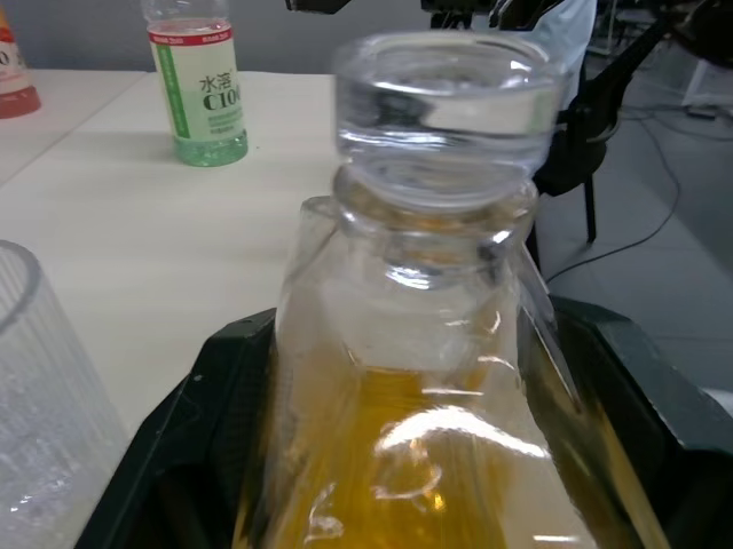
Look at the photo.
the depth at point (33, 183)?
approximately 34.8 centimetres
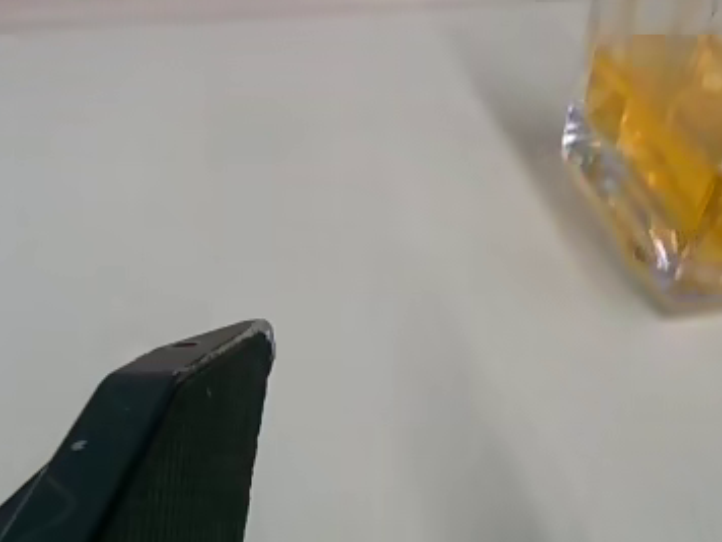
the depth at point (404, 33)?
approximately 33.5 centimetres
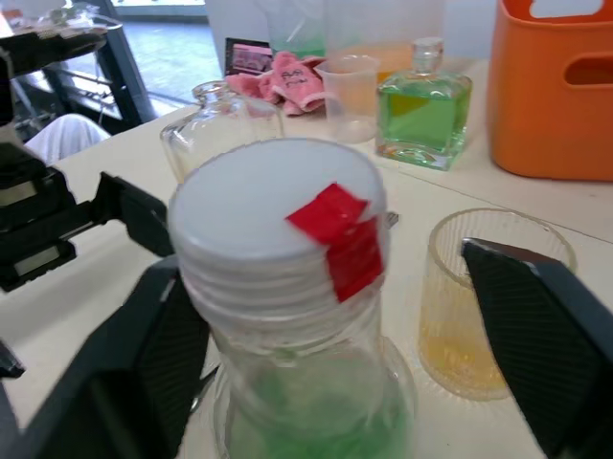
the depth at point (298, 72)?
approximately 56.9 centimetres
